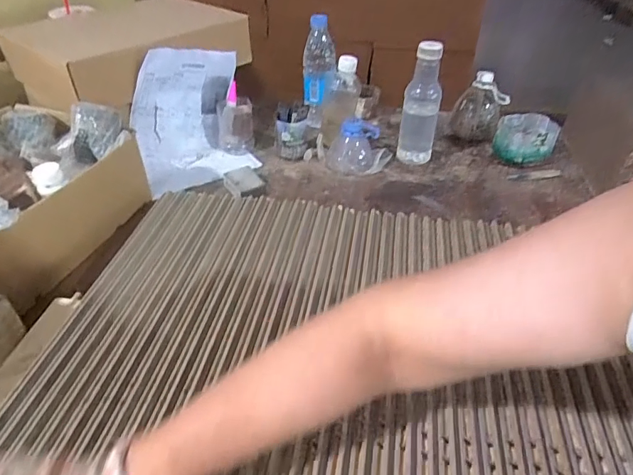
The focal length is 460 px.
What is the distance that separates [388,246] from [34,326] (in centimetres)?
42.7

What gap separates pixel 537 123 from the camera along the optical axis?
847 millimetres

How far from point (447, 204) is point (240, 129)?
15.91 inches

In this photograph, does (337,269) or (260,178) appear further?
(260,178)

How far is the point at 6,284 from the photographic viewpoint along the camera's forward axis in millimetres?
608

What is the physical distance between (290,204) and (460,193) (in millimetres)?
308

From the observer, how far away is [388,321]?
1.081 ft

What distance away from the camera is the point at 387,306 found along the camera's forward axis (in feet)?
1.098

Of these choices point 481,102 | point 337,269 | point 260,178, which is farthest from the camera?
point 481,102

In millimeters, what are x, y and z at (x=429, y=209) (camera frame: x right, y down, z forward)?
(187, -47, 761)

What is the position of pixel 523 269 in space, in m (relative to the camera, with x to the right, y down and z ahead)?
(0.128, 0.019, 0.282)

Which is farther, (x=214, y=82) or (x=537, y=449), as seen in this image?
(x=214, y=82)

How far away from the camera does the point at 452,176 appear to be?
0.819 m

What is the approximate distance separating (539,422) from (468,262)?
203mm

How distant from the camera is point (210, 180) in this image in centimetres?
81.7

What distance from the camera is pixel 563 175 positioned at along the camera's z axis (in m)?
0.820

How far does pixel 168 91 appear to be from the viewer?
2.623 feet

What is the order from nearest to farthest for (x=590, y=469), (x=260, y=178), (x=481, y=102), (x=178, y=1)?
1. (x=590, y=469)
2. (x=260, y=178)
3. (x=481, y=102)
4. (x=178, y=1)

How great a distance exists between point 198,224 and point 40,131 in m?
0.296

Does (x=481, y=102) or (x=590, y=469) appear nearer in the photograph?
(x=590, y=469)

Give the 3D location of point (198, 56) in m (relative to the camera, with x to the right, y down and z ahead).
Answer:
(-0.203, -0.310, 0.786)

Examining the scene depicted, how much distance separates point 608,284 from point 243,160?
2.300ft

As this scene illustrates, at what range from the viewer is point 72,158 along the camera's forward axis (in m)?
0.659
